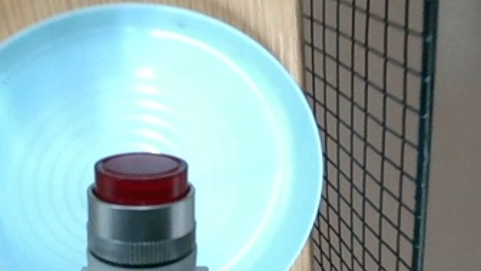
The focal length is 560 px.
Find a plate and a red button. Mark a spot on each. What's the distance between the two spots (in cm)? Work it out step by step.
Plate: pixel (93, 83), depth ≈ 24.7 cm
Red button: pixel (141, 179), depth ≈ 12.9 cm
Difference in the image plane ≈ 4.3 cm
Depth difference = 24.7 - 12.9 = 11.8 cm
Total distance = sqrt(difference in the image plane^2 + depth difference^2) = sqrt(4.3^2 + 11.8^2) = 12.6 cm
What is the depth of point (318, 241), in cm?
30.5
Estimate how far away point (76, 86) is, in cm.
24.7
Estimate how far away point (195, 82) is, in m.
0.253
